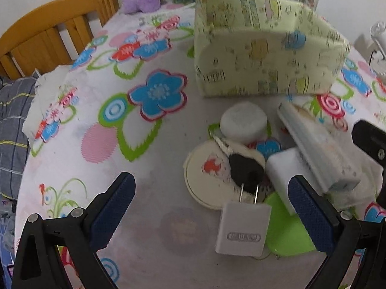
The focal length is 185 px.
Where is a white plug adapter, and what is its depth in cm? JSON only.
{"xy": [243, 229], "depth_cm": 12.5}
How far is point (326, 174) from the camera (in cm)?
12.1
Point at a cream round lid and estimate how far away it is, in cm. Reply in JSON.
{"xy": [208, 175], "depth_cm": 17.0}
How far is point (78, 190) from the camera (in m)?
0.159
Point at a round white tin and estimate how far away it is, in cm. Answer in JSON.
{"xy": [243, 120], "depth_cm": 19.7}
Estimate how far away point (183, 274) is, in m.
0.121
